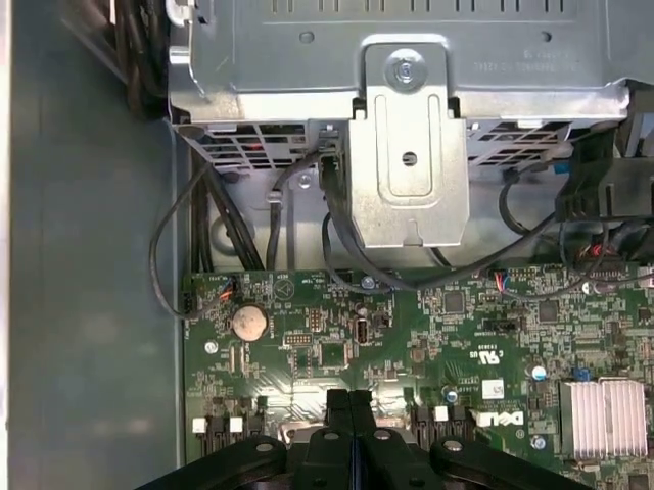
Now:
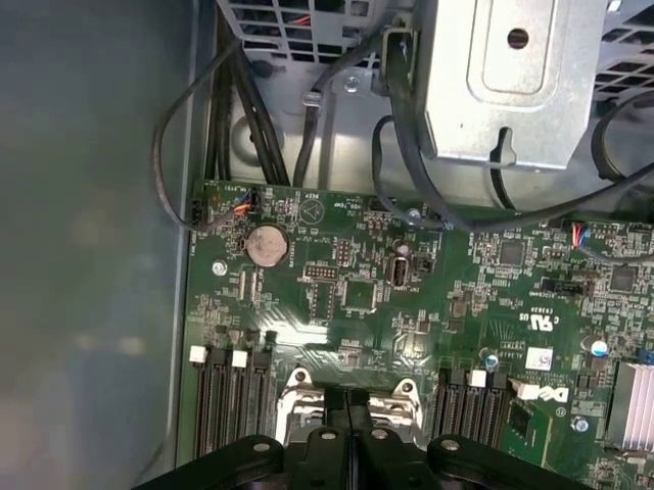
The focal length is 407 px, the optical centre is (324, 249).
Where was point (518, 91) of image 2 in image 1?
[416, 194]
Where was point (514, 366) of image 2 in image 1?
[473, 399]
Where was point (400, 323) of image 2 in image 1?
[370, 374]
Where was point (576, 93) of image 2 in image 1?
[457, 191]
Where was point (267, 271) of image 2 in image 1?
[252, 344]
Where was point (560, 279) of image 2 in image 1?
[497, 318]
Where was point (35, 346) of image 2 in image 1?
[76, 432]
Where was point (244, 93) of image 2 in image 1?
[218, 199]
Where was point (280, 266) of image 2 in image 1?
[263, 339]
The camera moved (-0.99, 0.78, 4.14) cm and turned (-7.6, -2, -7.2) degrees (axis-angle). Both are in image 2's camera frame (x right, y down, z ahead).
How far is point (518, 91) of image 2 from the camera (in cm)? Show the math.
In image 1: (416, 194)
Lens distortion: small
Corrected for the turn = (416, 194) rotated by (7.6, 2, 7.2) degrees = (443, 151)
Parallax in x = 443 - 518 = -75 px
Pixels from centre = 443 - 324 = 119 px
Depth = (focal length * move right - pixels from centre * move ahead) / parallax = (407 * (-0.99) - 119 * 4.14) / (-75) = (-402.93 - 492.66) / (-75) = -895.59 / (-75) = 11.9 cm
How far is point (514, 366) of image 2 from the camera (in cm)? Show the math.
In image 1: (473, 399)
Lens distortion: small
Corrected for the turn = (473, 399) rotated by (7.6, 2, 7.2) degrees = (467, 359)
Parallax in x = 467 - 514 = -47 px
Pixels from centre = 467 - 324 = 143 px
Depth = (focal length * move right - pixels from centre * move ahead) / parallax = (407 * (-0.99) - 143 * 4.14) / (-47) = (-402.93 - 592.02) / (-47) = -994.95 / (-47) = 21.2 cm
